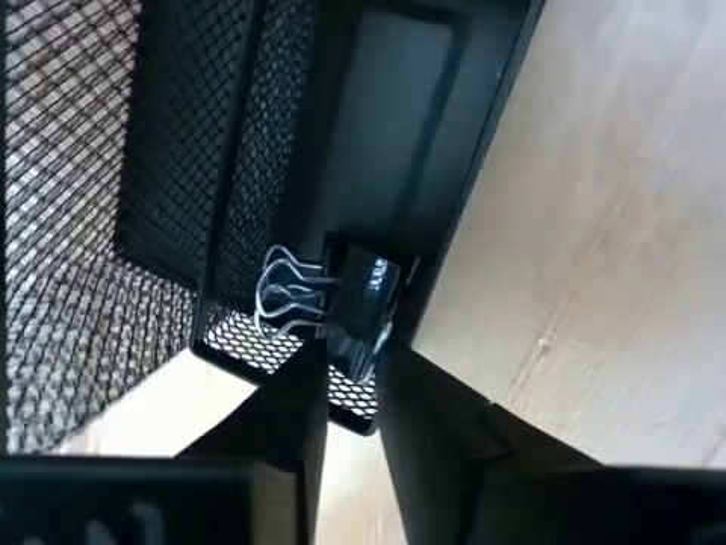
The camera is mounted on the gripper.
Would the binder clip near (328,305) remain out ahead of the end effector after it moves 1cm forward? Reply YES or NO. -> YES.
